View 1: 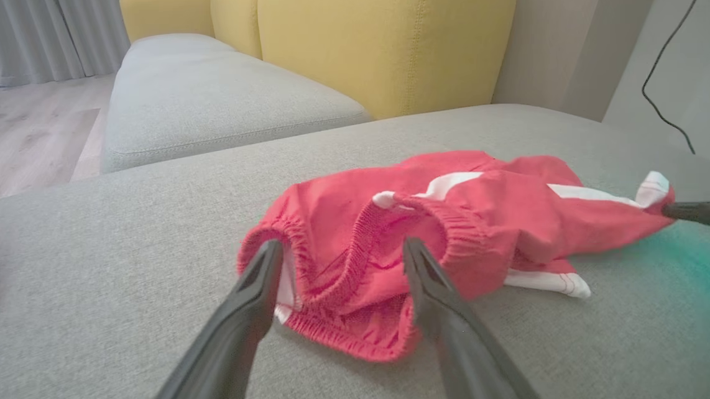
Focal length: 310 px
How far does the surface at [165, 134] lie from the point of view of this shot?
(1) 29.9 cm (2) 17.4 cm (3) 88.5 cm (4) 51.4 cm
(4) 51.4 cm

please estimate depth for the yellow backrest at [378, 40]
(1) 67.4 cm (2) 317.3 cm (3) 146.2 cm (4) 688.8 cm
(1) 67.4 cm

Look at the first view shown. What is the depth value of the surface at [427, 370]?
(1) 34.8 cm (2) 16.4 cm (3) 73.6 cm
(2) 16.4 cm

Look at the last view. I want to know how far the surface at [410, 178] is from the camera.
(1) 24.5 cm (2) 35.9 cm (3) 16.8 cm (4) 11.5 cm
(1) 24.5 cm

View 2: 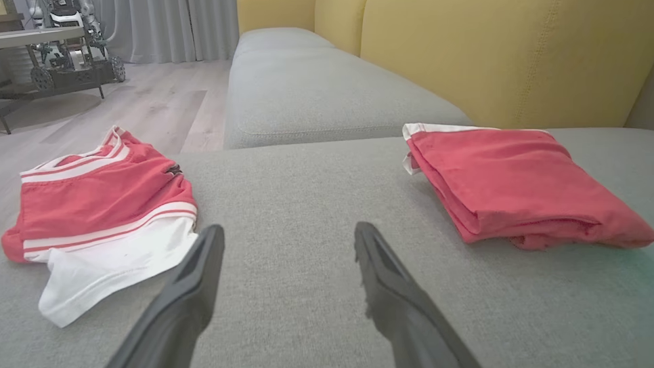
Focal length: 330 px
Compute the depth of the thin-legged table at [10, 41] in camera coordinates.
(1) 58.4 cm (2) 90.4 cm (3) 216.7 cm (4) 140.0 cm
(4) 140.0 cm

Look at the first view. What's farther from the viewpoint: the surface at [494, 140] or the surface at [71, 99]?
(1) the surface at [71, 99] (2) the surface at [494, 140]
(1) the surface at [71, 99]

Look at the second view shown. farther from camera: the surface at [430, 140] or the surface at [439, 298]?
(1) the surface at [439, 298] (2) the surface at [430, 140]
(2) the surface at [430, 140]

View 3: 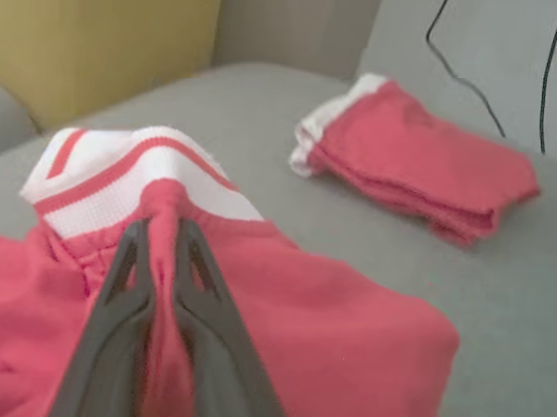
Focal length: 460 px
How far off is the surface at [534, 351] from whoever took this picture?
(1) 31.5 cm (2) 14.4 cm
(1) 31.5 cm

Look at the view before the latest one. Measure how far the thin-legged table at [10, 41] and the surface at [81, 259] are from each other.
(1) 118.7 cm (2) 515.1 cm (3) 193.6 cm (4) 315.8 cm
(3) 193.6 cm

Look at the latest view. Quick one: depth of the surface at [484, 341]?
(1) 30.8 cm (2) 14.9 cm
(1) 30.8 cm

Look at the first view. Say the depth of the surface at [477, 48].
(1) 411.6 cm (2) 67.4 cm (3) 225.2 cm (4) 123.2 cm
(2) 67.4 cm

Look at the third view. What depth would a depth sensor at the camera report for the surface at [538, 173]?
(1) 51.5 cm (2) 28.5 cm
(1) 51.5 cm

